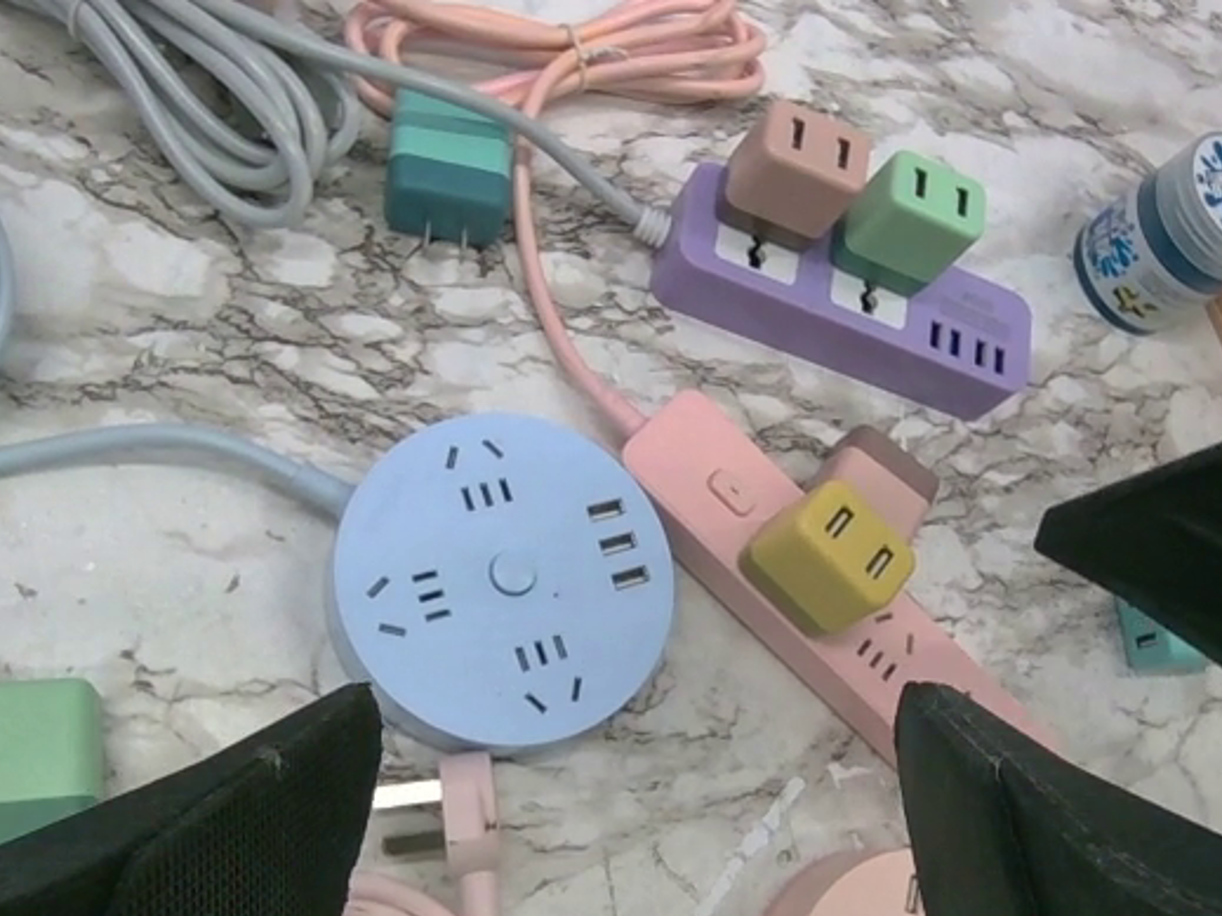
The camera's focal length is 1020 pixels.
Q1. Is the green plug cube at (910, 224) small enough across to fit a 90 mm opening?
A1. Yep.

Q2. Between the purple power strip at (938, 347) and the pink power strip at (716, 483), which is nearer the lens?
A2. The pink power strip.

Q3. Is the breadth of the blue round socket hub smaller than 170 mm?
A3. Yep.

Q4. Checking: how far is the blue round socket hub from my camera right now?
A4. 320 mm.

